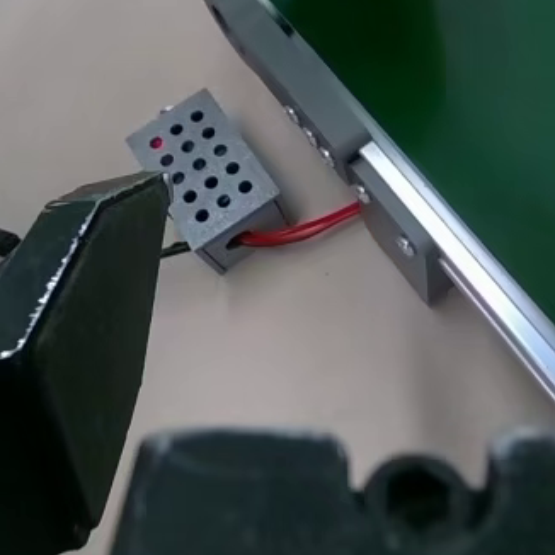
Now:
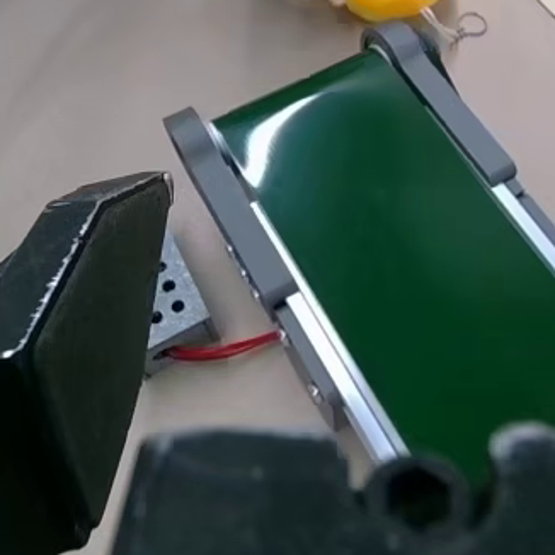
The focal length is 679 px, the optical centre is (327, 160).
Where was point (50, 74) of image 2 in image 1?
out of view
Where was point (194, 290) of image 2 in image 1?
[260, 169]
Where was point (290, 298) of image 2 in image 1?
[364, 149]
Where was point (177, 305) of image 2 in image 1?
[245, 186]
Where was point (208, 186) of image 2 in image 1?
[261, 52]
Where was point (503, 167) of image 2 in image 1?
out of view
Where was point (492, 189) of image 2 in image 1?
out of view
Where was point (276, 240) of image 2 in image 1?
[343, 94]
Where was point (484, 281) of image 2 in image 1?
out of view
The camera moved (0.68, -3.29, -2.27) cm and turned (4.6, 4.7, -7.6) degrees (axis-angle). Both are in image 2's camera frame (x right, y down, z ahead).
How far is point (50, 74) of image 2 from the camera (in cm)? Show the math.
In image 1: out of view, so can't triangulate
Depth ~ 35.4 cm
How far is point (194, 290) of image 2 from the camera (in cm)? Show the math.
In image 1: (260, 169)
Lens distortion: small
Corrected for the turn = (260, 169) rotated by (-4.6, -4.7, 7.6) degrees = (199, 211)
Shift in y = 211 - 290 = -79 px
Pixels from centre = 211 - 160 = 51 px
Depth = (focal length * move down - pixels from centre * move ahead) / shift = (679 * (-3.29) - 51 * (-2.27)) / (-79) = (-2233.91 - (-115.77)) / (-79) = -2118.14 / (-79) = 26.8 cm
